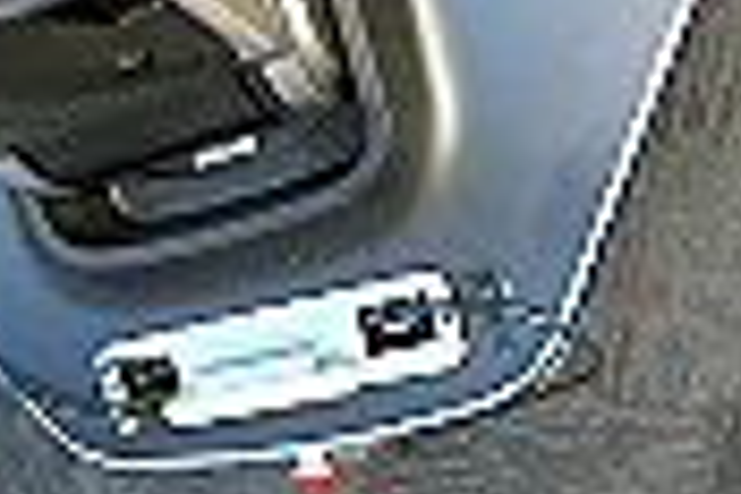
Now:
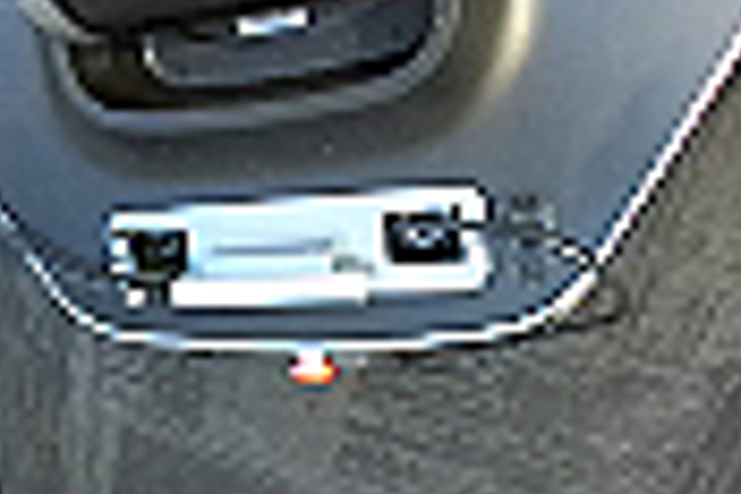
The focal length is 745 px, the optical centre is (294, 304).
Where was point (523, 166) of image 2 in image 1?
[476, 245]
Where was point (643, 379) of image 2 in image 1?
[638, 429]
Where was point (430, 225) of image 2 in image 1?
[402, 312]
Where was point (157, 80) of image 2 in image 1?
[125, 217]
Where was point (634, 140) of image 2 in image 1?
[571, 206]
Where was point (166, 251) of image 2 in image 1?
[156, 374]
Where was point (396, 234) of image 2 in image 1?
[370, 326]
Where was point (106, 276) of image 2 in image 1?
[99, 408]
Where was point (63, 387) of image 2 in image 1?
out of view
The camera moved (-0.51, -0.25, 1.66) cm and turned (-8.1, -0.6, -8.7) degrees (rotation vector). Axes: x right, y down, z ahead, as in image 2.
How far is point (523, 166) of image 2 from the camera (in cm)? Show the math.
In image 1: (476, 245)
Lens distortion: small
With the camera's turn undone = (476, 245) rotated by (8.1, 0.6, 8.7) degrees = (503, 167)
Parallax in x = 503 - 523 = -20 px
Pixels from centre = 503 - 294 = 209 px
Depth = (focal length * move right - pixels from centre * move ahead) / parallax = (745 * (-0.51) - 209 * 1.66) / (-20) = (-379.95 - 346.94) / (-20) = -726.89 / (-20) = 36.3 cm
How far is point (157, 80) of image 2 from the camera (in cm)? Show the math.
In image 1: (125, 217)
Lens distortion: small
With the camera's turn undone = (125, 217) rotated by (8.1, 0.6, 8.7) degrees = (152, 83)
Parallax in x = 152 - 157 = -5 px, too small to triangulate
Depth by eye ~ 43.6 cm
